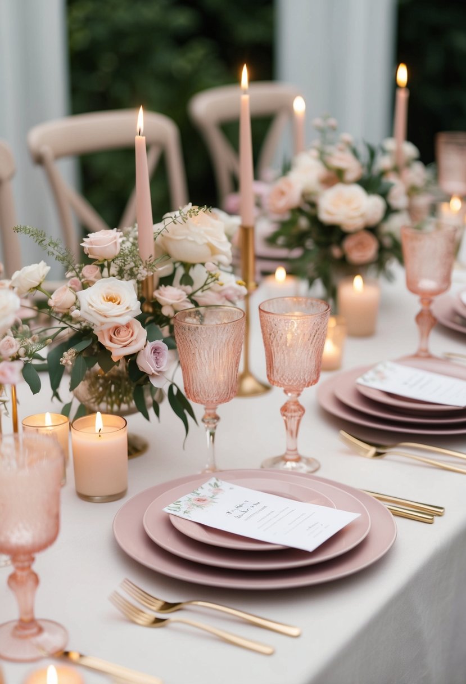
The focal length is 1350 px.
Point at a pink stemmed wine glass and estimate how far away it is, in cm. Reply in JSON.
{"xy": [293, 364], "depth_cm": 142.9}
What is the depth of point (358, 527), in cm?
129.0
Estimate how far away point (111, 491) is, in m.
1.399
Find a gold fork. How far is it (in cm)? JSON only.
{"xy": [204, 604], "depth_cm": 119.5}
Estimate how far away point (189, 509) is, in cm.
130.9
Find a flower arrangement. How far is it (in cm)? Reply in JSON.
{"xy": [342, 206], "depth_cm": 196.8}
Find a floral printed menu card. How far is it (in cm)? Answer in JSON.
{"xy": [260, 514], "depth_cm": 130.5}
